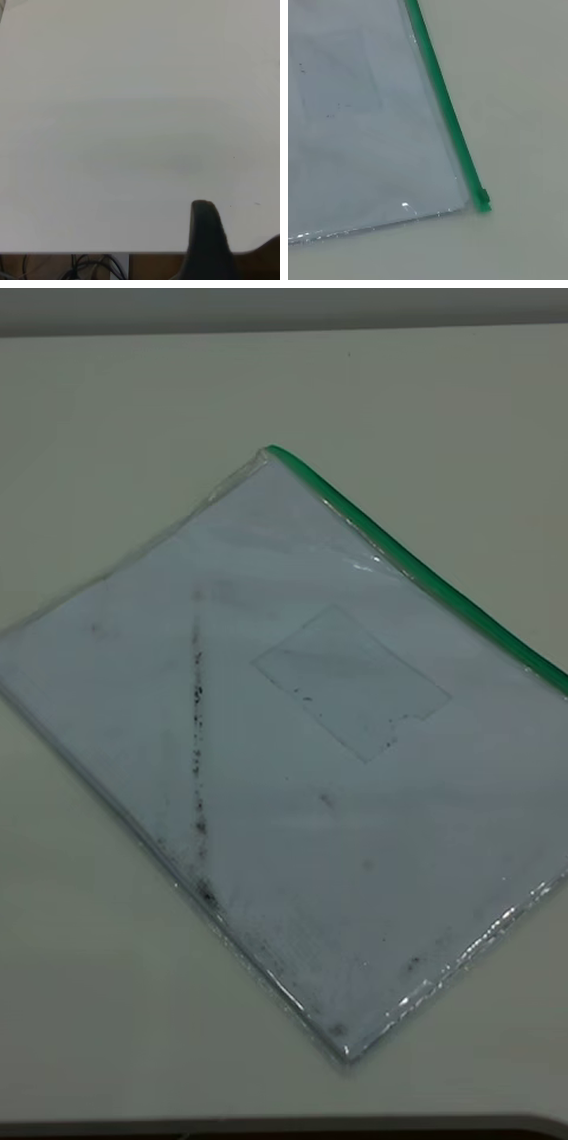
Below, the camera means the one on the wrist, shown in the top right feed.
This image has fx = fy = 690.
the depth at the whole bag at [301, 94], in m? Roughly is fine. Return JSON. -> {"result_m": 0.57}
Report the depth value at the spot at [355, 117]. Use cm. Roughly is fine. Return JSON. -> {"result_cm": 56}
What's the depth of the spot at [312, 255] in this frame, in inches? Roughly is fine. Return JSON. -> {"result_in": 19}
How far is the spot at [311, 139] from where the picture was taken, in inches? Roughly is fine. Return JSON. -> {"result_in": 21}
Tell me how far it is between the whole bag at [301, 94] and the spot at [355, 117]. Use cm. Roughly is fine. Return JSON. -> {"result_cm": 5}
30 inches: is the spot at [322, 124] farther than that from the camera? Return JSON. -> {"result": false}
